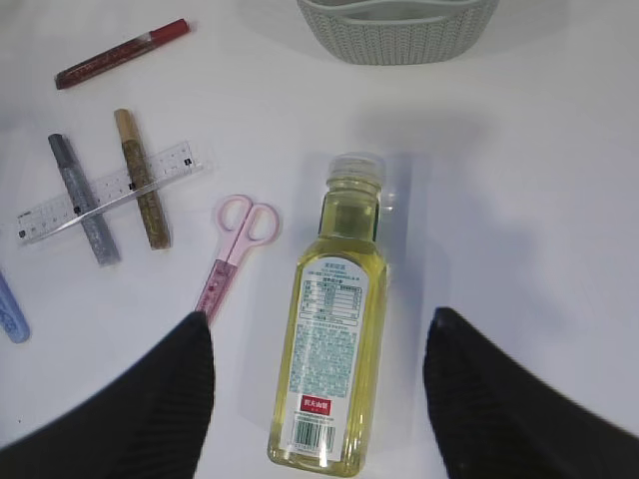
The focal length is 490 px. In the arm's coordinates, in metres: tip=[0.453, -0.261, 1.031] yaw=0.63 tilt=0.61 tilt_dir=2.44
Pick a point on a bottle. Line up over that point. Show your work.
Bottle: pixel (322, 416)
Where the gripper would land: (360, 311)
Gap right in the picture ≈ -0.023 m
Gap up in the picture ≈ -0.062 m
Picture right, in the arm's axes = (cos(yaw), sin(yaw)) = (cos(0.63), sin(0.63)) = (0.808, 0.589)
Picture up, in the arm's axes = (-sin(yaw), cos(yaw)) = (-0.589, 0.808)
Move = gap right · picture right + gap up · picture up = -0.023 · (0.808, 0.589) + (-0.062) · (-0.589, 0.808) = (0.018, -0.064) m
New position = tip + move = (0.453, -0.261) + (0.018, -0.064) = (0.471, -0.325) m
Distance to move = √(0.018² + (-0.064)²) = 0.066 m
Lined up before the move (within 0.02 m)? 0.066 ≥ 0.02, so no
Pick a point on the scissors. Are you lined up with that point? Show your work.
Scissors: pixel (238, 239)
Where the gripper would land: (360, 311)
Gap right in the picture ≈ -0.099 m
Gap up in the picture ≈ 0.053 m
Picture right, in the arm's axes = (cos(yaw), sin(yaw)) = (cos(0.63), sin(0.63)) = (0.808, 0.589)
Picture up, in the arm's axes = (-sin(yaw), cos(yaw)) = (-0.589, 0.808)
Move = gap right · picture right + gap up · picture up = -0.099 · (0.808, 0.589) + 0.053 · (-0.589, 0.808) = (-0.111, -0.015) m
New position = tip + move = (0.453, -0.261) + (-0.111, -0.015) = (0.342, -0.276) m
Distance to move = √((-0.111)² + (-0.015)²) = 0.112 m
Lined up (within 0.02 m)? 0.112 ≥ 0.02, so no
